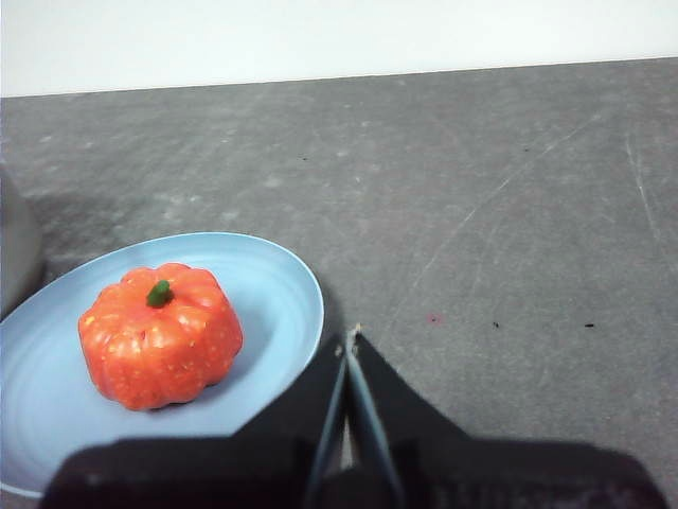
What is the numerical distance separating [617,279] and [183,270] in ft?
0.883

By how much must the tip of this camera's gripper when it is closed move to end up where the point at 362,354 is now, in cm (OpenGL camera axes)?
(0.4, 0.2, 2.0)

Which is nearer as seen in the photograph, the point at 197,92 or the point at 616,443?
the point at 616,443

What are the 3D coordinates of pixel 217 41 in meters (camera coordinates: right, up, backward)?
(-0.197, 0.321, -0.730)

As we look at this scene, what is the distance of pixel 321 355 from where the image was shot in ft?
0.363

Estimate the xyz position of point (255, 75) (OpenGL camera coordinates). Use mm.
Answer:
(-144, 279, -754)

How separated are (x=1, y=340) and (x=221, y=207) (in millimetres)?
200

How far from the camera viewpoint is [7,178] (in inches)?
12.81

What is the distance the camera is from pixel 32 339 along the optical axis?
0.979 feet

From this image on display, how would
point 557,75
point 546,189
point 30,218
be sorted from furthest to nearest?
1. point 557,75
2. point 546,189
3. point 30,218

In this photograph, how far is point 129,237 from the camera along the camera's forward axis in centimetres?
41.0

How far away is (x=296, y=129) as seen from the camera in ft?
1.890

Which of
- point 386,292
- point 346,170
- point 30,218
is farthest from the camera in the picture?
point 346,170

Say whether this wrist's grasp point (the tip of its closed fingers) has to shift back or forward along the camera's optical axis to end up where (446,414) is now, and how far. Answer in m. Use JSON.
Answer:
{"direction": "forward", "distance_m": 0.109}

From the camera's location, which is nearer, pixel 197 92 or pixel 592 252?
pixel 592 252

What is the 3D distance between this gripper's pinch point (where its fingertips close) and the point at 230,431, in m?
0.141

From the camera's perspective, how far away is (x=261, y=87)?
2.401ft

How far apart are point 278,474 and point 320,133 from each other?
537 mm

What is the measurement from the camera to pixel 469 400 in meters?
0.249

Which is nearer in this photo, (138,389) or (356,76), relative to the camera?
(138,389)

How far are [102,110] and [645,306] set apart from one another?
0.724 metres

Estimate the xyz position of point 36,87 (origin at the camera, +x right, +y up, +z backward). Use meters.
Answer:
(-0.526, 0.280, -0.809)

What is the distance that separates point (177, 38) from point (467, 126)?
1.572 ft

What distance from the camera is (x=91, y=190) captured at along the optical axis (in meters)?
0.490

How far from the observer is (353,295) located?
0.323 metres

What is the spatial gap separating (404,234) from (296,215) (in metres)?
0.099

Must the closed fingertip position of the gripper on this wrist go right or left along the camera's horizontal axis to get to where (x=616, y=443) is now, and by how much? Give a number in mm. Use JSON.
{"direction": "right", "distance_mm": 125}
